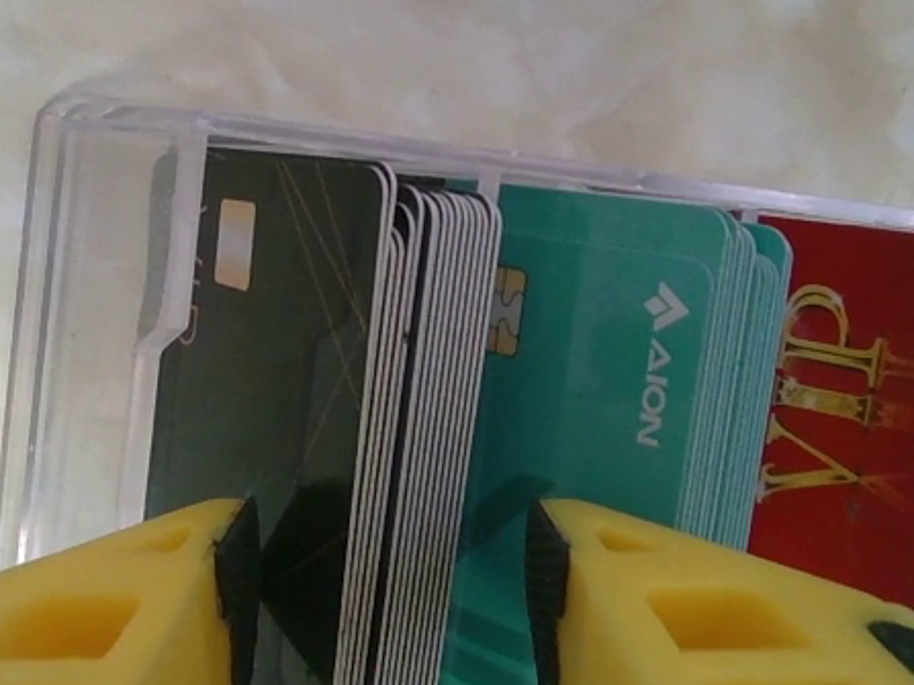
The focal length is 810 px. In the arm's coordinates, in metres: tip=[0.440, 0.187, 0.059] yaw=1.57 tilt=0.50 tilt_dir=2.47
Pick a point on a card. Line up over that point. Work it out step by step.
Card: at (896, 452)
Where the gripper would land: (396, 539)
Offset right in the image ≈ 0.063 m
Offset up in the image ≈ 0.007 m
Image right, in the arm's axes = (cos(yaw), sin(yaw)) = (cos(1.57), sin(1.57)) = (0.001, 1.000)
Image up, in the arm's axes = (-sin(yaw), cos(yaw)) = (-1.000, 0.001)
Move = offset right × image right + offset up × image up = 0.063 × (0.001, 1.000) + 0.007 × (-1.000, 0.001) = (-0.007, 0.063) m
Goal = tip + move = (0.440, 0.187) + (-0.007, 0.063) = (0.433, 0.250) m
Distance to move = √((-0.007)² + 0.063²) = 0.063 m
Lined up to begin with (within 0.02 m)? 0.063 ≥ 0.02, so no
